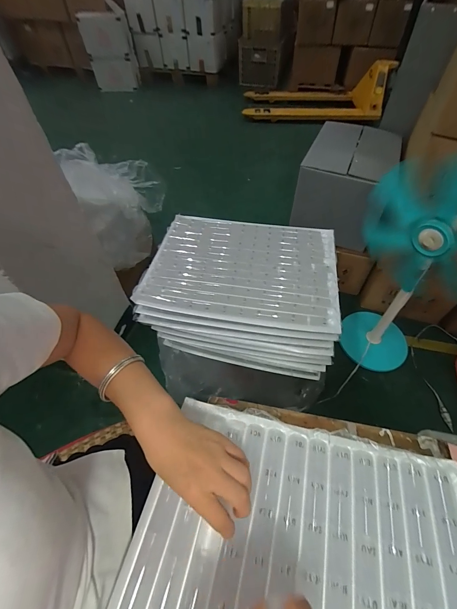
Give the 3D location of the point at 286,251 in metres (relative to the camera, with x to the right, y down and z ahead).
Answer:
(0.155, -0.142, 0.721)

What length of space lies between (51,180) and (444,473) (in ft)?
2.978

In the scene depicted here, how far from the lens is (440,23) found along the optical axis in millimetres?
886

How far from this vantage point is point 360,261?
118.6 cm

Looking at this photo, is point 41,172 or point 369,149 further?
point 369,149

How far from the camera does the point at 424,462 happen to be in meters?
0.317

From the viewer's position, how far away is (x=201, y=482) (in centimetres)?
27.2

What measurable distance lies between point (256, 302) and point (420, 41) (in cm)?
121.6

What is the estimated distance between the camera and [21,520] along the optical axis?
0.180 metres

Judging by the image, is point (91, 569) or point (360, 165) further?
point (360, 165)

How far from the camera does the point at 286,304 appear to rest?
623mm

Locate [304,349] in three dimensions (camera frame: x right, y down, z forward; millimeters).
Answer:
(182, 104, 655)

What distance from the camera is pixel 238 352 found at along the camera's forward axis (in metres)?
0.755

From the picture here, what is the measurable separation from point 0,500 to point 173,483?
0.469ft

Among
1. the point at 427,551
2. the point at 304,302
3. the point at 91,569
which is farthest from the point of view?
the point at 304,302

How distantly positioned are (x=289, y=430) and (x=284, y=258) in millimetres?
448

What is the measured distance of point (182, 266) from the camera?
697mm

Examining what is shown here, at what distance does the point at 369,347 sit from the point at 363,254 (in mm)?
396

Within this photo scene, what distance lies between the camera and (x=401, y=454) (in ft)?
1.087

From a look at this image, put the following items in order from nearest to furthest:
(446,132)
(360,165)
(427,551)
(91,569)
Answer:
1. (427,551)
2. (91,569)
3. (446,132)
4. (360,165)

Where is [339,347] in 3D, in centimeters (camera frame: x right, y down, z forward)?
(46.4, 17.4, 113.3)

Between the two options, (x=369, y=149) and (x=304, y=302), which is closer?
(x=304, y=302)

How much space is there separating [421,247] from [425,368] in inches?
24.95
